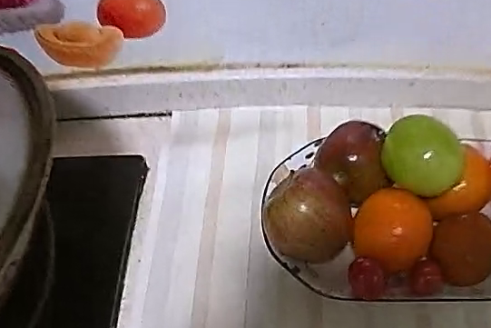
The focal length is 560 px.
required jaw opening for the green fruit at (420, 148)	6.0 cm
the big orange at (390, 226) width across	5.7 cm
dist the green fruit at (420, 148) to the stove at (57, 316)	29.9 cm
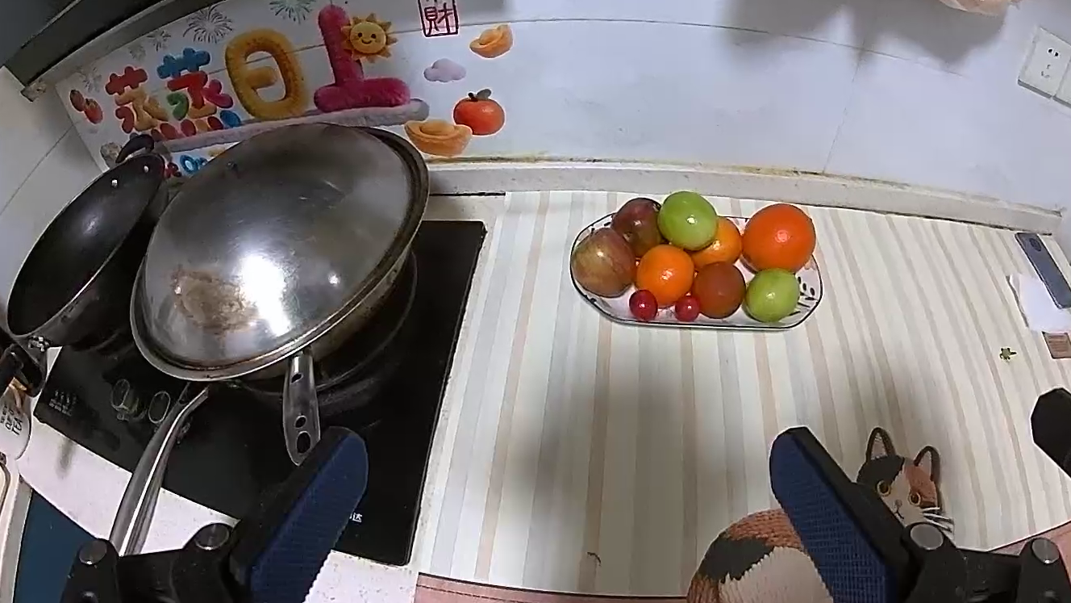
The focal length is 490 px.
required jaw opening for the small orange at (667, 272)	5.5 cm
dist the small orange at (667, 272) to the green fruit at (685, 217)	5.6 cm
